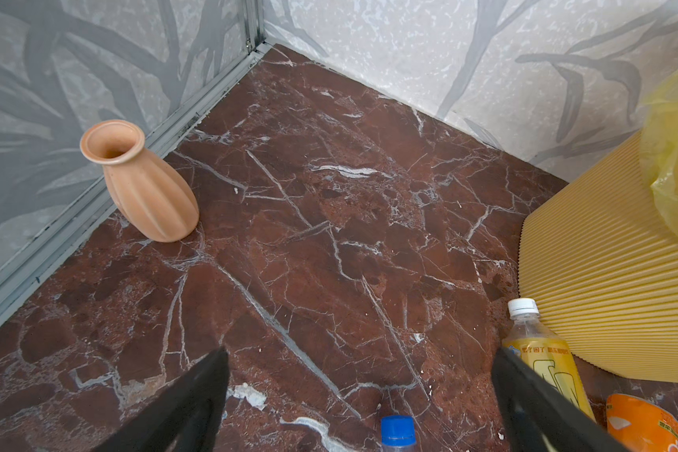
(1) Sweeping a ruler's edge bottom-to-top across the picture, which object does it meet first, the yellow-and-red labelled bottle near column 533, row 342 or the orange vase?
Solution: the yellow-and-red labelled bottle
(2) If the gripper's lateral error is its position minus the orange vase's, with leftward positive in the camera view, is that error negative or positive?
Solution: negative
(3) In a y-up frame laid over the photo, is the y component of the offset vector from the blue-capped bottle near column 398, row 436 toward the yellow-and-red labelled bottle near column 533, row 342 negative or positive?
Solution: positive
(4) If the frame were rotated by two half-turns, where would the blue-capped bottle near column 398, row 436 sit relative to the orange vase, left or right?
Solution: right
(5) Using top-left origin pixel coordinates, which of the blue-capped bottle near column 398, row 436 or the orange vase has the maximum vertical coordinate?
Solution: the blue-capped bottle
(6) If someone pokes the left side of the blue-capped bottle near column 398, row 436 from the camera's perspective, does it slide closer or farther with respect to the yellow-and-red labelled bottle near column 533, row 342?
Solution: closer
